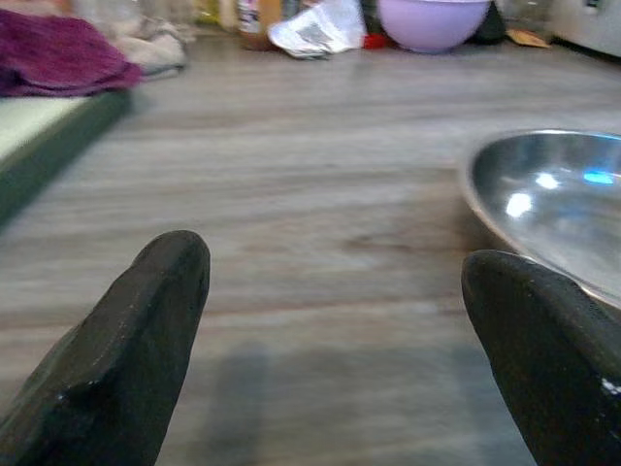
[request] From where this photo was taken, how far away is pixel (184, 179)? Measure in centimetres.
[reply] 23.3 centimetres
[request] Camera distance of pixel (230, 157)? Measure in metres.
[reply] 0.256 metres
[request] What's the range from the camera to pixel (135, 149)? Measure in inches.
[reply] 10.3 inches
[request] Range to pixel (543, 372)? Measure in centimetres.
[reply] 6.8 centimetres
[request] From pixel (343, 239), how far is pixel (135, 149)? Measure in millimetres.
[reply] 166 millimetres
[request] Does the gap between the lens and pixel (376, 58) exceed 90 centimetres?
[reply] no
